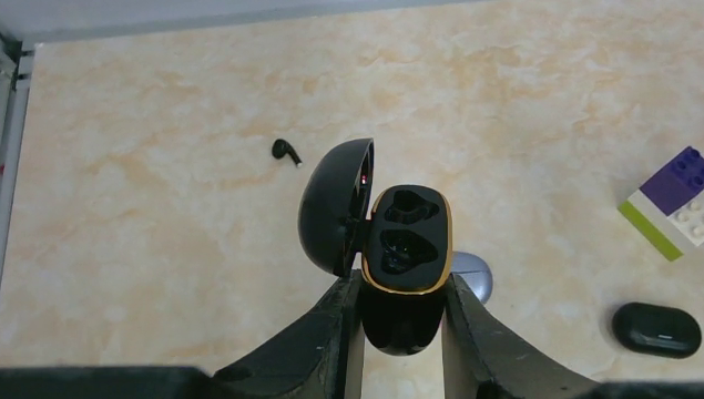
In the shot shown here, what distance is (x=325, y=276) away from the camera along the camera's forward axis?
0.39 m

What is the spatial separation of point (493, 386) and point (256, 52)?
19.01 inches

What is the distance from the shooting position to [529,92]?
465 mm

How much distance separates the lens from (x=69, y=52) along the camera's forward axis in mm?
508

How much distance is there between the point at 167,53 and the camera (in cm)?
50.3

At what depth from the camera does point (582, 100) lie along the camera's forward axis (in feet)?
1.50

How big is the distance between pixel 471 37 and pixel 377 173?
19.1cm

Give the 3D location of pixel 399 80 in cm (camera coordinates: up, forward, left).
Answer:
(11.7, 47.7, -4.8)

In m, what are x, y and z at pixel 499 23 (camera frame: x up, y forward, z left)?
(0.187, 0.506, -0.158)

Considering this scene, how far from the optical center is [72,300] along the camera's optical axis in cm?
39.4

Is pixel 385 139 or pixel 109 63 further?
pixel 109 63

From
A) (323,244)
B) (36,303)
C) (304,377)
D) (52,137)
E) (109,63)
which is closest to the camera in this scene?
(304,377)

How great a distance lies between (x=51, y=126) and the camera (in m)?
0.47

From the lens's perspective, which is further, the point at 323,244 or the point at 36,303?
the point at 36,303

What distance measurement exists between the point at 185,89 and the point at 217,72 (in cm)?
3.5

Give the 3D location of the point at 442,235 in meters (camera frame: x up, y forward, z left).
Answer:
(-0.010, 0.127, -0.025)

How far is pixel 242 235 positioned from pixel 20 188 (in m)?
0.20

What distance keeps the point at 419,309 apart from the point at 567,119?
1.315 feet

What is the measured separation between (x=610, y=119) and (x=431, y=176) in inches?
7.50

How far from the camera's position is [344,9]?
52.6 centimetres

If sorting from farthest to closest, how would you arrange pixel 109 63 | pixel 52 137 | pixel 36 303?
pixel 109 63 > pixel 52 137 > pixel 36 303

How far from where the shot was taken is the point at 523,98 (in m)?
0.46

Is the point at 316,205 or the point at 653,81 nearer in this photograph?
the point at 316,205
